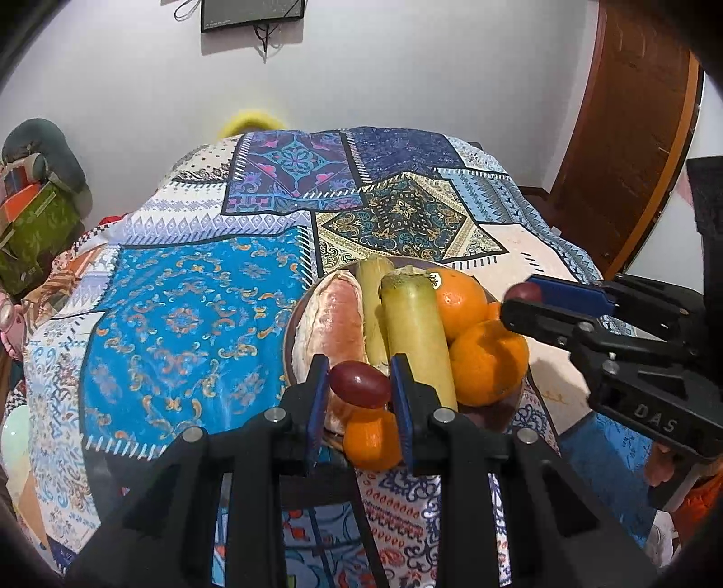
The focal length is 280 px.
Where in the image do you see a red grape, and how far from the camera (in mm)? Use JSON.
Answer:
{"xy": [359, 384], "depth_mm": 112}

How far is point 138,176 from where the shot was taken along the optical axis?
0.887m

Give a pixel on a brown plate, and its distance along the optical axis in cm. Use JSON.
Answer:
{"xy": [505, 414], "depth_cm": 16.7}

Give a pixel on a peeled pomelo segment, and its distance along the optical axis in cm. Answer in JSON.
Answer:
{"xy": [334, 316], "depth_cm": 16.6}

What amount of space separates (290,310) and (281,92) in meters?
1.128

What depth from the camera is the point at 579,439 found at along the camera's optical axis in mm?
166

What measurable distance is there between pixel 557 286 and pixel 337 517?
0.192m

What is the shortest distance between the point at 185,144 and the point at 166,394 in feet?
3.953

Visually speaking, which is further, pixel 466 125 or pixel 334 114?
pixel 466 125

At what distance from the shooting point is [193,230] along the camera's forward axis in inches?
11.77

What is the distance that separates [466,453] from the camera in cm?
6.0

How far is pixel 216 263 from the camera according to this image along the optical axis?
27.4 cm

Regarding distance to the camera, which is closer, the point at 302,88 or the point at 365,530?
the point at 365,530

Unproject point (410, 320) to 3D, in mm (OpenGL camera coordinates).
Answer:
(28, -17, -162)

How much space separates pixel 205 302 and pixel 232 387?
0.298 ft

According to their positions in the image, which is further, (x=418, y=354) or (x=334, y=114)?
(x=334, y=114)

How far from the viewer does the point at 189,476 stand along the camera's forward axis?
0.048 m

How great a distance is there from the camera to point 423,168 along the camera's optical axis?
16.74 inches

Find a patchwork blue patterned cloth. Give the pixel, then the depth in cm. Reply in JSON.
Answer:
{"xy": [190, 316], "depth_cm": 21.2}

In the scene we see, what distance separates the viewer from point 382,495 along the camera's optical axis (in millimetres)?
144

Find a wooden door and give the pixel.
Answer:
(633,126)

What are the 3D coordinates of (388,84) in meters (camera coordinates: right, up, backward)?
(0.119, 0.945, -1.008)
